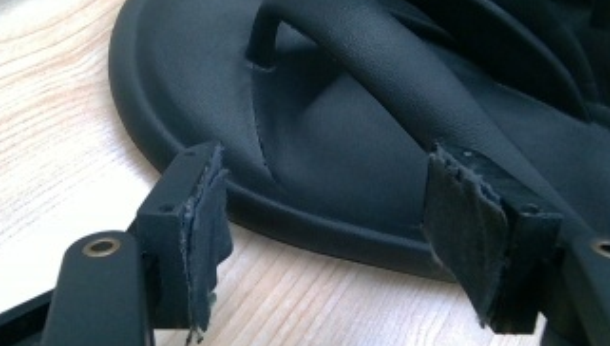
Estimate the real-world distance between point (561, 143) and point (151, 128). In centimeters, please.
17.8 centimetres.

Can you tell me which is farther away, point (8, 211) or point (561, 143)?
Point (561, 143).

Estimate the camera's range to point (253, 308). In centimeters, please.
14.8 centimetres.

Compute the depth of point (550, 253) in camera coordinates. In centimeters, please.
7.4 centimetres.

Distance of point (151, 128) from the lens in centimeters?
14.1 centimetres.

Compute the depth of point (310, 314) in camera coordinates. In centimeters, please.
15.5 centimetres.

